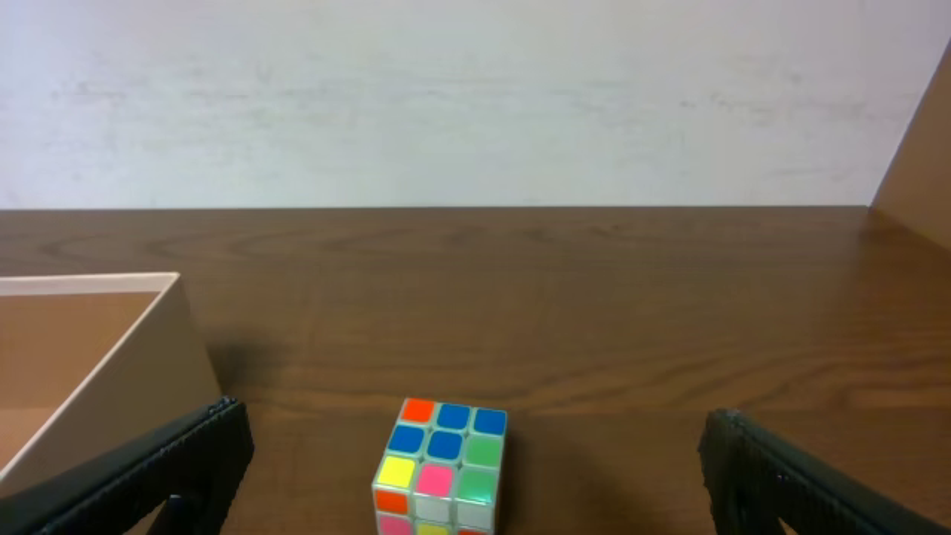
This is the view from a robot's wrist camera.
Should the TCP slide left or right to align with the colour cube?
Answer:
left
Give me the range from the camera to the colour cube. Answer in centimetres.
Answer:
22.2 centimetres
